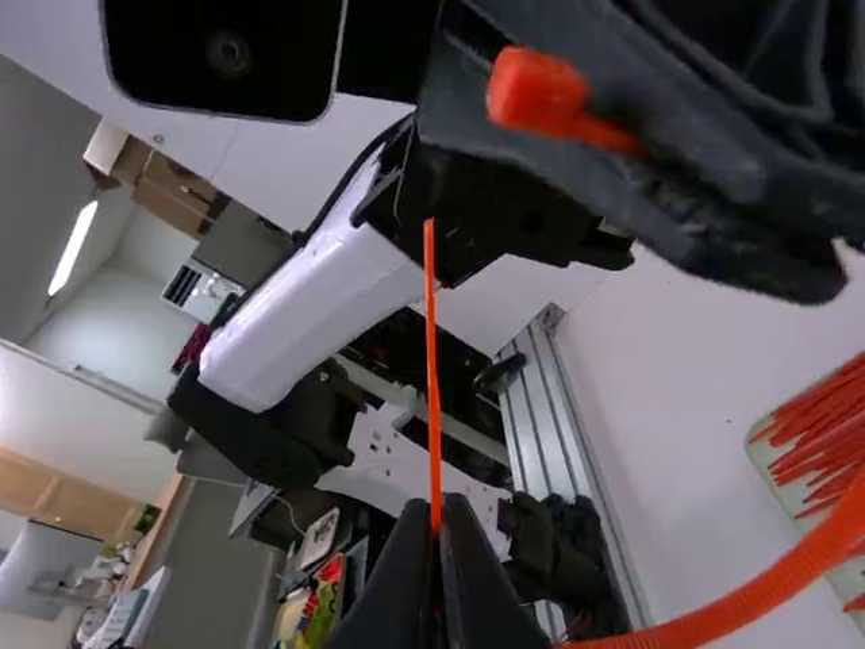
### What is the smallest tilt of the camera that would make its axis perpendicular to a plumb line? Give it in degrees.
~23°.

